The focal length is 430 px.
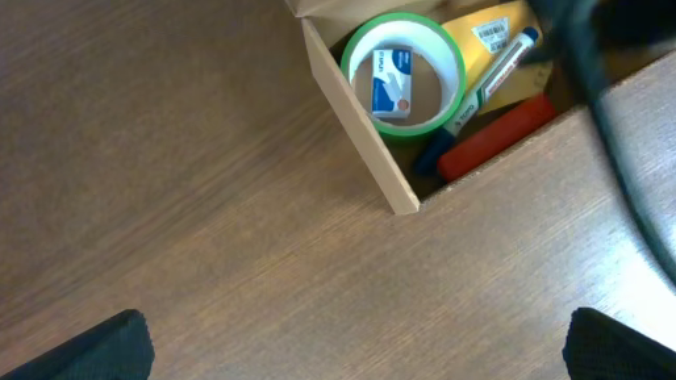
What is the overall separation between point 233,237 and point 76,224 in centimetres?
12.4

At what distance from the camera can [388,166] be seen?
0.804 feet

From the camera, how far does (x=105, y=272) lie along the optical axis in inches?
13.52

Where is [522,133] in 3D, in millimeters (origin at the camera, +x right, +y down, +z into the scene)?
(137, -42, 307)

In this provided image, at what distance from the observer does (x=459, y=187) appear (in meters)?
0.34

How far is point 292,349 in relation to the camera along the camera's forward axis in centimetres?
33.5

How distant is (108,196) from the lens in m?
0.35

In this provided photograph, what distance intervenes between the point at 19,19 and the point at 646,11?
439 mm

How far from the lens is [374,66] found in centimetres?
33.2

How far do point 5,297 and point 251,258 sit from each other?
191 millimetres

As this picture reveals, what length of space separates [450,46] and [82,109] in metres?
0.29

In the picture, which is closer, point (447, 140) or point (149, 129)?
point (447, 140)

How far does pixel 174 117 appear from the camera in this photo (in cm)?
35.1

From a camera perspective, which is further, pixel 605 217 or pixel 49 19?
pixel 49 19

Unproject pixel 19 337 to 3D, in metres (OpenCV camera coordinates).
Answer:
(-0.243, 0.113, 0.342)

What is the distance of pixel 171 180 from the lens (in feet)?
1.14

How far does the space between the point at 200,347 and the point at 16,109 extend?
0.795 feet

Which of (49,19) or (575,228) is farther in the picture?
(49,19)

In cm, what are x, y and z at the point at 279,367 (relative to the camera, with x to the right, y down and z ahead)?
(-4.4, 13.6, 33.4)

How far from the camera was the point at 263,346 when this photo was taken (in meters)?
0.34

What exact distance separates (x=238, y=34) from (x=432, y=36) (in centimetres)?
16.0
